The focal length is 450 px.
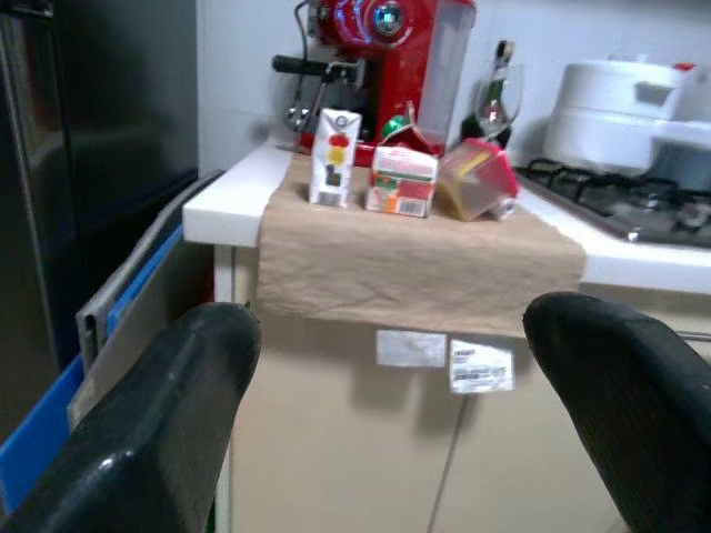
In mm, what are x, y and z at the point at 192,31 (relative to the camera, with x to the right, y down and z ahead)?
(-287, -412, 777)

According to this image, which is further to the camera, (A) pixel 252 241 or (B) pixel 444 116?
(B) pixel 444 116

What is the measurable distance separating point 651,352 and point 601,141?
80.2 centimetres

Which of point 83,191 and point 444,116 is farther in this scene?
point 444,116

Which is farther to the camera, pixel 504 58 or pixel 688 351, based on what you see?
pixel 504 58

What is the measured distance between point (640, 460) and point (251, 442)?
559 millimetres

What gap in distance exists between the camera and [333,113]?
0.45m

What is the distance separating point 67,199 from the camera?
43.5cm

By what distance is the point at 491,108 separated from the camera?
82.1 cm

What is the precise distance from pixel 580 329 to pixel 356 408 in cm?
49.3

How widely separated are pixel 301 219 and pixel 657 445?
1.277 feet

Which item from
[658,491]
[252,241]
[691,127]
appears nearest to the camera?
[658,491]

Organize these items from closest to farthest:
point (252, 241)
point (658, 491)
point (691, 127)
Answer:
point (658, 491) → point (252, 241) → point (691, 127)

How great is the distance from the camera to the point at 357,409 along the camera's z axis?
551 millimetres

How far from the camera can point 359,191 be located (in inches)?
21.74

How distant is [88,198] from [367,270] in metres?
0.30

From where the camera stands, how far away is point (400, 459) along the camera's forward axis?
595 millimetres

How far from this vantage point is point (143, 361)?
7.0 centimetres

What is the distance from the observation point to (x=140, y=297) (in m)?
0.42

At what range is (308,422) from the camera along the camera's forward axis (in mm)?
555

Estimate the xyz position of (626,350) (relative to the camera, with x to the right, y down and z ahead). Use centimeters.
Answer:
(4.3, 1.3, 7.2)

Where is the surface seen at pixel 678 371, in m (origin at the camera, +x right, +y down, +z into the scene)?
(0.045, 0.014, 0.064)

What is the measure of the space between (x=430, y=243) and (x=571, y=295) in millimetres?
349
